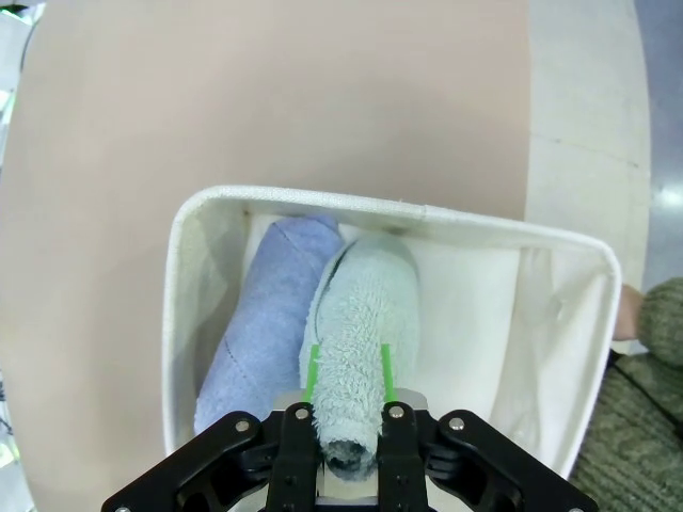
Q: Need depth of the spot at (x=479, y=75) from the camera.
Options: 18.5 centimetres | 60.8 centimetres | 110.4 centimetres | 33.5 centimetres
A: 33.5 centimetres
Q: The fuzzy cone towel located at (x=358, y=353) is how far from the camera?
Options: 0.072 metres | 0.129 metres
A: 0.129 metres
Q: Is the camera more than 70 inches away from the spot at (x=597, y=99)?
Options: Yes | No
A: No
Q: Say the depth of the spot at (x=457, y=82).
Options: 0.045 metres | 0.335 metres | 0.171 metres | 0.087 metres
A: 0.335 metres
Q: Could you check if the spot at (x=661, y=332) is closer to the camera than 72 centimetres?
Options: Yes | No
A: Yes
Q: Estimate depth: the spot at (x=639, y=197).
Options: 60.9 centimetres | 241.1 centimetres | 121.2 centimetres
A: 121.2 centimetres
